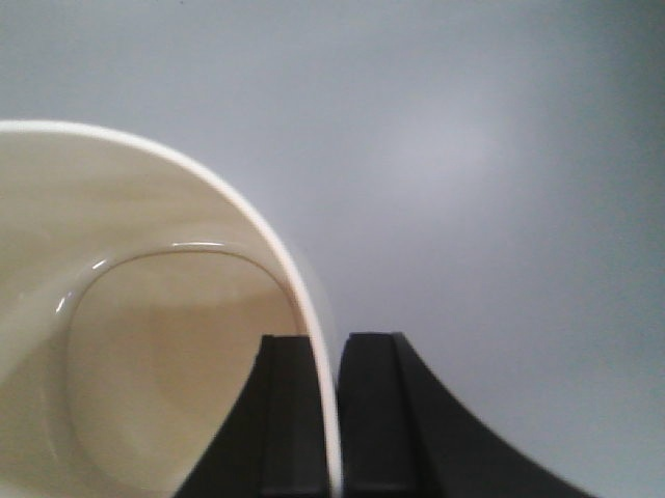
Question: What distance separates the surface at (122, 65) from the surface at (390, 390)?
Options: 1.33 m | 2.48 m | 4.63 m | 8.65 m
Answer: 1.33 m

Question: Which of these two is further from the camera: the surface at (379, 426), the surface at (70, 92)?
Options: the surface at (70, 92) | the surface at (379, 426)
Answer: the surface at (70, 92)

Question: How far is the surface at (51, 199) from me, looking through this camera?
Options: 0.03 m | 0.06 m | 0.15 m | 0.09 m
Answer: 0.15 m

